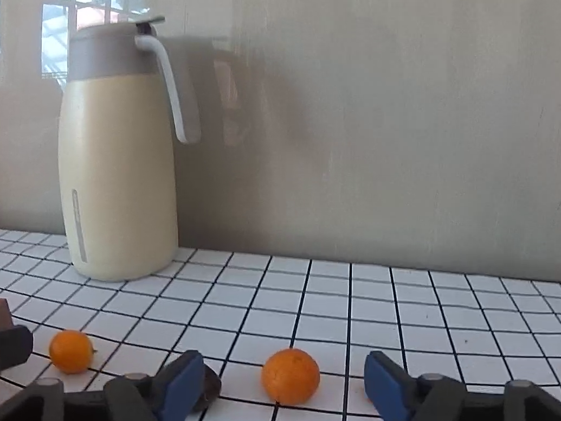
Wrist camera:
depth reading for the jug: 348 mm
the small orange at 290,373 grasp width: 38 mm
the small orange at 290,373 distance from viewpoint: 261 mm
